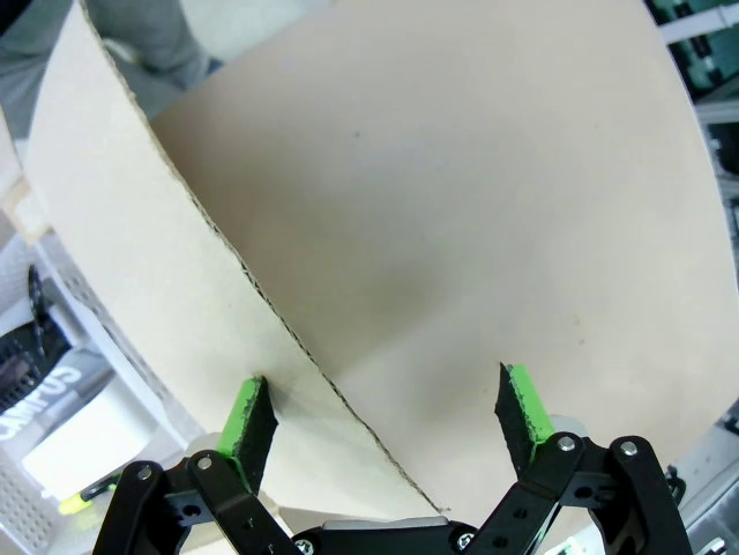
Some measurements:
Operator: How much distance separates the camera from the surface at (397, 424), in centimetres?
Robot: I'd estimate 33.5 centimeters.
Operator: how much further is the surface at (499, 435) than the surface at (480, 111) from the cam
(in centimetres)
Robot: About 6.9 centimeters further away.
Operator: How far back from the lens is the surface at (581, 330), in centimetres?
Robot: 33.0 centimeters.
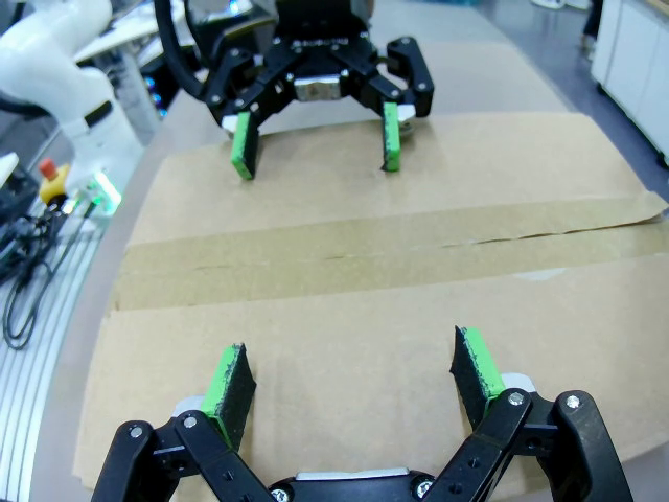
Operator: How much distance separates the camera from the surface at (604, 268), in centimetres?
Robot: I'd estimate 16.6 centimeters.
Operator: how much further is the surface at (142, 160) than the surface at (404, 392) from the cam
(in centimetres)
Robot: About 30.7 centimeters further away.
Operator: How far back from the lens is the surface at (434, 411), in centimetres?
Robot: 13.3 centimeters.
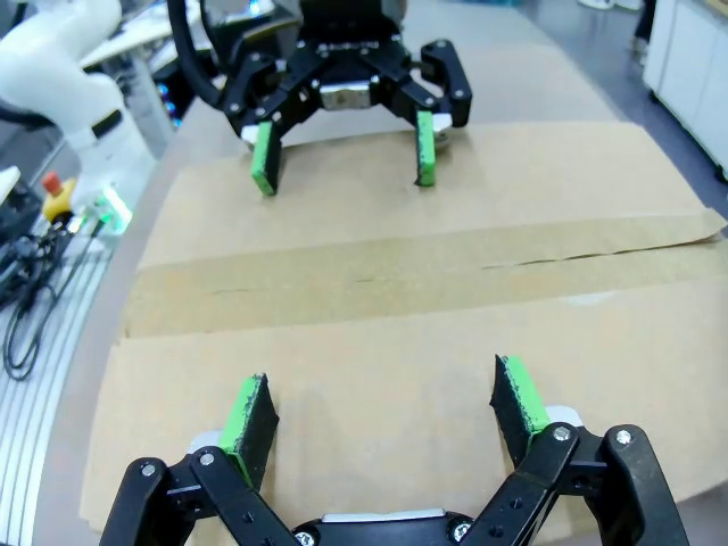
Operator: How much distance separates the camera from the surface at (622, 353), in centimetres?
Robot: I'd estimate 14.2 centimeters.
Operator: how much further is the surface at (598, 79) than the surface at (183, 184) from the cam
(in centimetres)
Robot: About 177.3 centimeters further away.
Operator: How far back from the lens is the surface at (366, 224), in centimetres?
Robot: 20.4 centimeters.
